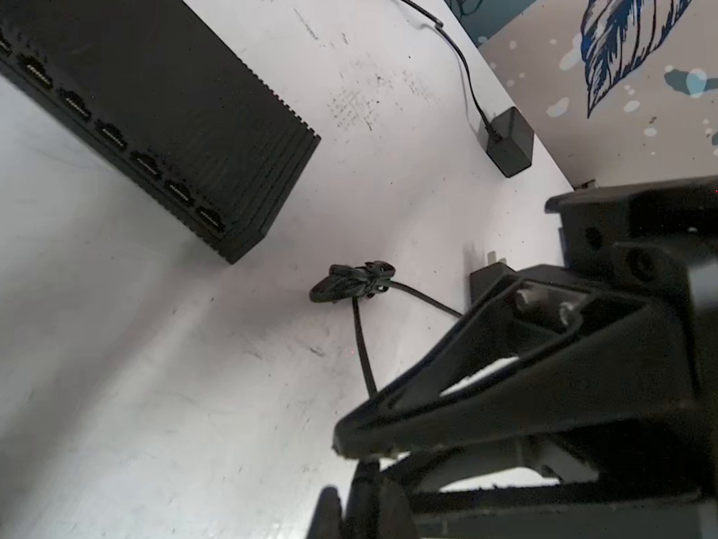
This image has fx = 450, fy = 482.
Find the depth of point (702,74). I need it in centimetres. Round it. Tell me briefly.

The z-distance from the camera to point (702,74) is 46 cm.

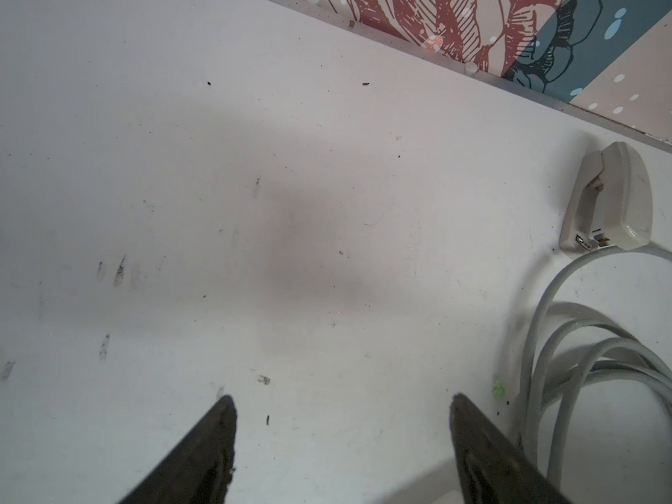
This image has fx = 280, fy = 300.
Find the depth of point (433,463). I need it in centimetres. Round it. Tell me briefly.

The z-distance from the camera to point (433,463) is 18 cm.

